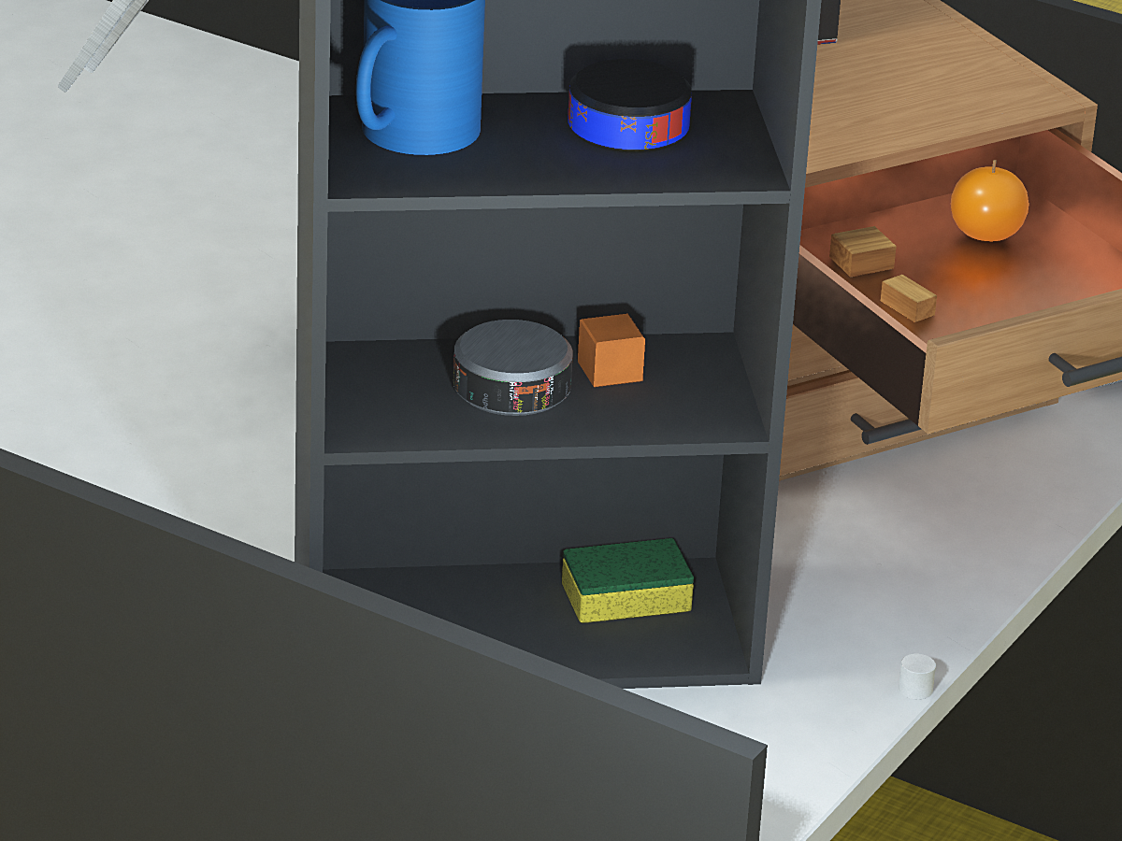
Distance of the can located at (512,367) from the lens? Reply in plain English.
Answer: Approximately 2.64 m.
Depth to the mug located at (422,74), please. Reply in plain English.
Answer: Roughly 2.52 m from the viewpoint.
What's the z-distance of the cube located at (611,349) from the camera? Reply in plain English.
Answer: Maybe 2.68 m.
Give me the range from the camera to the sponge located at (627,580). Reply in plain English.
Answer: Its depth is about 2.78 m.
